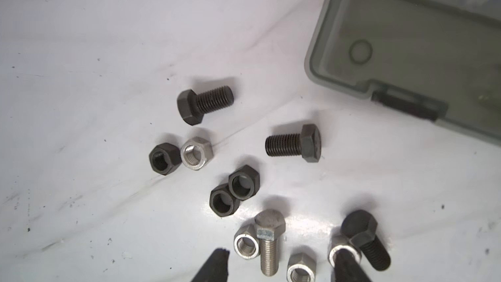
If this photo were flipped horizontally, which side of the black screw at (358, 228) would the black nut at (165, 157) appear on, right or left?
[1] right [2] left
[1] right
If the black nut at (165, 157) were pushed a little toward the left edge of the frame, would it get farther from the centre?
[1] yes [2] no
[1] yes
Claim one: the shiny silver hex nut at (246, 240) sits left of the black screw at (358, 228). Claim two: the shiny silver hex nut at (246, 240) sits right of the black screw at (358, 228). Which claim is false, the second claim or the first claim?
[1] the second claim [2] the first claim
[1] the second claim
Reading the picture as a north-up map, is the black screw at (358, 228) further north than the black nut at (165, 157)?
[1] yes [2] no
[2] no
